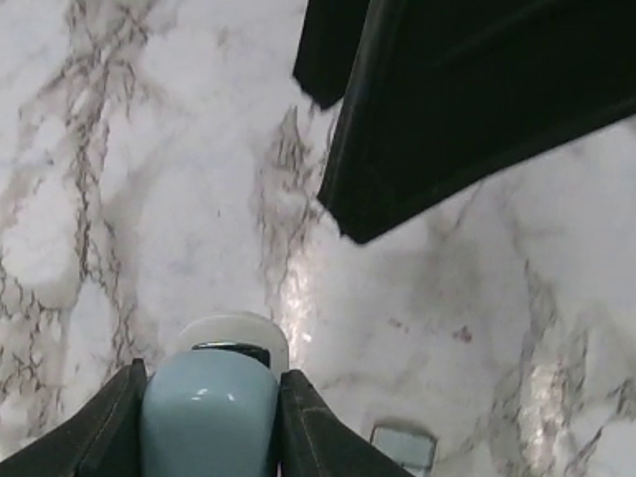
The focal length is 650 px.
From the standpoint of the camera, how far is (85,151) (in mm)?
363

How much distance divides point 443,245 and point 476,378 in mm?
68

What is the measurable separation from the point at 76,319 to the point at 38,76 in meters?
0.163

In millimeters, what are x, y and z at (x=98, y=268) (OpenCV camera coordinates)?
(-116, 15, 332)

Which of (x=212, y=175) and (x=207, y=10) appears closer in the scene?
(x=212, y=175)

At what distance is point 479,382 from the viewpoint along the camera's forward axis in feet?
0.977

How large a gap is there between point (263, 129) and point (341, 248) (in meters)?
0.083

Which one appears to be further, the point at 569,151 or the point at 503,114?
the point at 569,151

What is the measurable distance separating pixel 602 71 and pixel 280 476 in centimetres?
9.4

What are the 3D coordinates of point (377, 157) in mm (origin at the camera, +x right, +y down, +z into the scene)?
(10, -14, 121)

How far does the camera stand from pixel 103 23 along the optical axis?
0.401m

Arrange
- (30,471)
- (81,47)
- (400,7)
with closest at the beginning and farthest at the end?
1. (30,471)
2. (400,7)
3. (81,47)

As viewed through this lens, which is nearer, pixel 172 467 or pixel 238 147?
pixel 172 467

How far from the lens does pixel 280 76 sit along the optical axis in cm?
37.5

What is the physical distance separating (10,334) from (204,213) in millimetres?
119

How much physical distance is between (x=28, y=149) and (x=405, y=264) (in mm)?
224

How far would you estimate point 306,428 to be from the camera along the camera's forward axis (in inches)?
4.05

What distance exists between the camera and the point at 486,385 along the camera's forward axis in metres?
0.297

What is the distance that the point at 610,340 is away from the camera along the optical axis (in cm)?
30.3

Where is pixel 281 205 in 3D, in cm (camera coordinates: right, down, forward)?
(-1.9, -1.7, 34.1)

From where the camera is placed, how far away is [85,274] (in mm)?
330

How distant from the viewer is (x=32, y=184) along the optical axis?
0.356m

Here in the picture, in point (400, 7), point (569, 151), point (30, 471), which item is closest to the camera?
point (30, 471)
